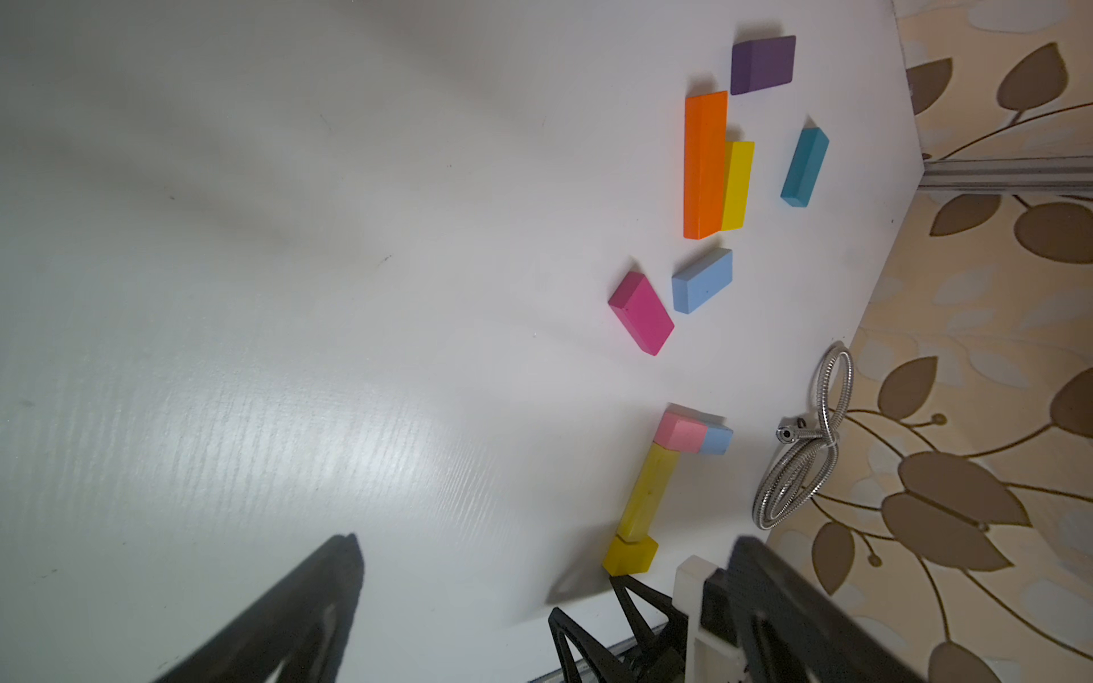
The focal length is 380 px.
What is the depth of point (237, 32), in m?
0.129
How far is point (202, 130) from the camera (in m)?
0.131
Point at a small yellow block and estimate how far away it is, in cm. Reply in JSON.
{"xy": [738, 150], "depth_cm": 28.2}
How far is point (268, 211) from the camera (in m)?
0.147
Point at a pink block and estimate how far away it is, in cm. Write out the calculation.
Location: (635, 304)
Endpoints: (624, 326), (660, 300)
Apparent span = √((660 - 624)² + (326 - 300)²) = 44 px
Real span ≈ 3.3 cm
Distance = focal length · real span / apparent span = 380 · 3.3 / 44 = 28.5 cm
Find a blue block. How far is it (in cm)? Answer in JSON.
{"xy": [810, 152], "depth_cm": 34.5}
